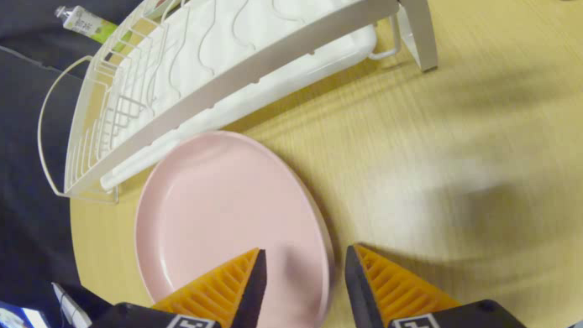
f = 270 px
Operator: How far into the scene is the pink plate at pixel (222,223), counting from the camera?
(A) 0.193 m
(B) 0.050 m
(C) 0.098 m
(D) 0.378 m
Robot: (A) 0.193 m
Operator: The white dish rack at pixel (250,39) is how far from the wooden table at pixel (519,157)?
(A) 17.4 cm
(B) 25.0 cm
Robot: (B) 25.0 cm
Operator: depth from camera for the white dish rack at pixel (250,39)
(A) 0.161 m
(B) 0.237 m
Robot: (B) 0.237 m
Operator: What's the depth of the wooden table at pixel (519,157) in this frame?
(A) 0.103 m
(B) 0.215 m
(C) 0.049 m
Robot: (A) 0.103 m
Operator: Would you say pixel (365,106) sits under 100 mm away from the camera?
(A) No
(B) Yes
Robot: (A) No
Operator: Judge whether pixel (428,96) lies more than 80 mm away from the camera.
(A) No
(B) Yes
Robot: (B) Yes
